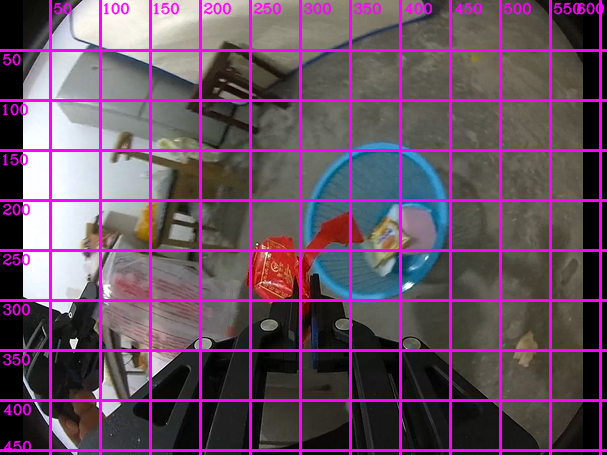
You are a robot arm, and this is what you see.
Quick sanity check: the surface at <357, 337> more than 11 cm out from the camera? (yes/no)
no
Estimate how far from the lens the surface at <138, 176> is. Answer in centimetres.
147.4 cm
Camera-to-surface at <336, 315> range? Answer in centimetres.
8.8 cm
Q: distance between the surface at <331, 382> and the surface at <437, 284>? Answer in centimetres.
40.5 cm
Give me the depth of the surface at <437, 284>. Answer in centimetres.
38.7 cm
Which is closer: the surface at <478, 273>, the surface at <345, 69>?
the surface at <478, 273>
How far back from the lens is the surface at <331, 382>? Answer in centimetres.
51.3 cm
